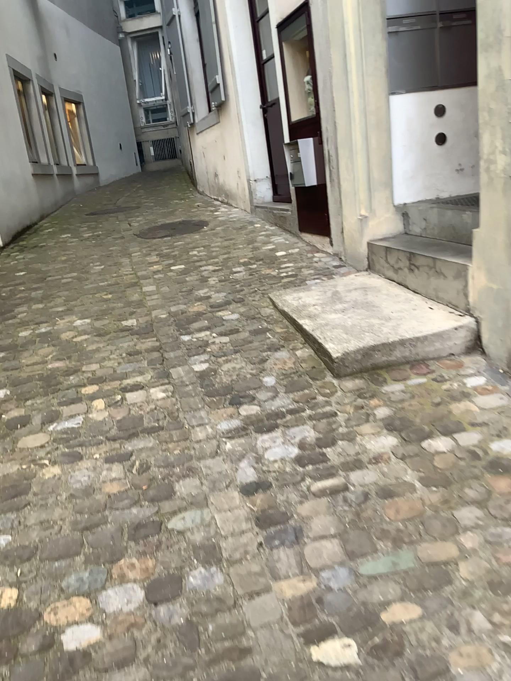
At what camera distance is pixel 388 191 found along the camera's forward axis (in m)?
3.45

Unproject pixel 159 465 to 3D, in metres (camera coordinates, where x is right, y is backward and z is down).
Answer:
(-0.33, -1.98, 0.46)

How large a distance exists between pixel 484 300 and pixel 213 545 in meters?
1.47

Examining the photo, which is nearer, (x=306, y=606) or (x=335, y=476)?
(x=306, y=606)

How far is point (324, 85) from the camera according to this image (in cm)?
335

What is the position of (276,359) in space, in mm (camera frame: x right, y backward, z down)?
(103, -2590, 119)

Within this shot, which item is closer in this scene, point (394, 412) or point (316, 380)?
point (394, 412)

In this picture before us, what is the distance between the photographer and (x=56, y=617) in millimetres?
1443

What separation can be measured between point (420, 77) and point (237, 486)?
2660 millimetres

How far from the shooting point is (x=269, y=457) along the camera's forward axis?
77.7 inches

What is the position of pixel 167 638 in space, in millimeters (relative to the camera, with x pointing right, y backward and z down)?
(-209, -1368, 736)

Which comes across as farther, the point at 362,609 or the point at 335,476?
the point at 335,476

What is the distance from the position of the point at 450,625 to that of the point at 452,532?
300 mm

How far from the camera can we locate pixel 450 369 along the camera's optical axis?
2.36 metres

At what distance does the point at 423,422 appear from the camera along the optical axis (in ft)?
6.74

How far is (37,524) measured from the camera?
1.75m

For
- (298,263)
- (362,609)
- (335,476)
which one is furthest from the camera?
(298,263)

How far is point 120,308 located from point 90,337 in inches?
17.3

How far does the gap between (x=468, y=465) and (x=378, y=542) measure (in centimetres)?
46

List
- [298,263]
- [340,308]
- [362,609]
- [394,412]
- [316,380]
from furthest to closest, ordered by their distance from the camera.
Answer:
1. [298,263]
2. [340,308]
3. [316,380]
4. [394,412]
5. [362,609]

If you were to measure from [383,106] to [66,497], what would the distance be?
2.73m

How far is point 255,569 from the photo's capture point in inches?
60.9

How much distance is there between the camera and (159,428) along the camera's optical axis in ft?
7.20
